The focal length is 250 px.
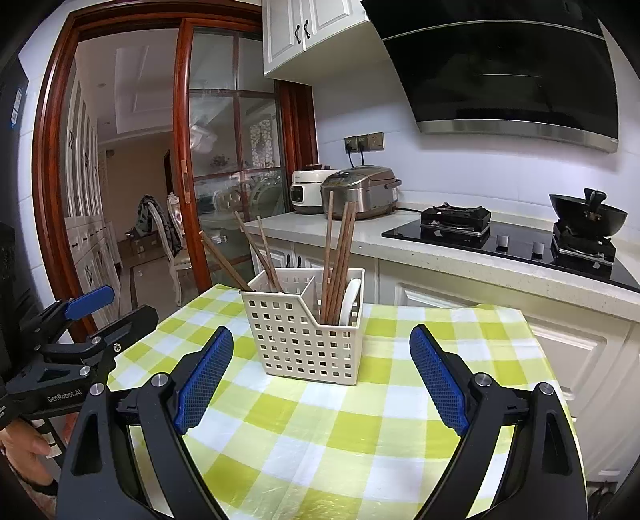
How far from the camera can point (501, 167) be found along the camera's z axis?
0.753 m

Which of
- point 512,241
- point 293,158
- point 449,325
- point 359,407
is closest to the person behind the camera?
point 359,407

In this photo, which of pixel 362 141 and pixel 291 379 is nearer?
pixel 291 379

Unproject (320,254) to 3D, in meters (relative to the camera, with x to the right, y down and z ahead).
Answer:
(-0.006, -0.035, 0.840)

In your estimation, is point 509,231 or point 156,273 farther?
point 156,273

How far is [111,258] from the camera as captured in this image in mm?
2324

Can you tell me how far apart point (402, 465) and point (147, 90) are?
463.1cm

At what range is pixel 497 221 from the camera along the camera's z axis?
0.776 meters

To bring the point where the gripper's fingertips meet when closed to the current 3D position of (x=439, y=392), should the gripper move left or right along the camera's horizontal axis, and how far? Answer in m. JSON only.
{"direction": "right", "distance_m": 0.048}

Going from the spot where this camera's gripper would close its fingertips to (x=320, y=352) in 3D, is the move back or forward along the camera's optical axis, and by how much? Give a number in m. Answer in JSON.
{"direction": "forward", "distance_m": 0.171}

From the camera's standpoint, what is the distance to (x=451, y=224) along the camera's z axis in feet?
2.247

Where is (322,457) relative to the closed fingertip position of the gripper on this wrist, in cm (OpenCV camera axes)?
(0.0, 17.5, 8.2)

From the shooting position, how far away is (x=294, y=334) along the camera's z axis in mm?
299

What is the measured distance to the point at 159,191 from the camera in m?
4.304

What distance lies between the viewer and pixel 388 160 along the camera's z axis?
113.7 centimetres

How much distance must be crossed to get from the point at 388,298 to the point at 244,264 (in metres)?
1.004

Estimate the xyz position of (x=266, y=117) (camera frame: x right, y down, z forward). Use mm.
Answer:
(-346, -910, 1312)

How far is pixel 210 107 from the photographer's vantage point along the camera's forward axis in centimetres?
103.9

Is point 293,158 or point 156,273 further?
point 156,273

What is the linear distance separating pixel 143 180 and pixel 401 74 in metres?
5.234

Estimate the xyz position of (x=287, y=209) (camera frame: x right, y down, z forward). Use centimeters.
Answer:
(-22.2, -35.9, 157.1)

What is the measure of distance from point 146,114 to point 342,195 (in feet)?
14.861

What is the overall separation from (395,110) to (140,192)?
16.753 ft

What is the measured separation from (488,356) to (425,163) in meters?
0.945

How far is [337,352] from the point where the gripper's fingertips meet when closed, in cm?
18.1

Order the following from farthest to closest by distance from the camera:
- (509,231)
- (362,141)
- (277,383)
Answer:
1. (362,141)
2. (509,231)
3. (277,383)

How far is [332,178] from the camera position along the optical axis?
3.197 ft
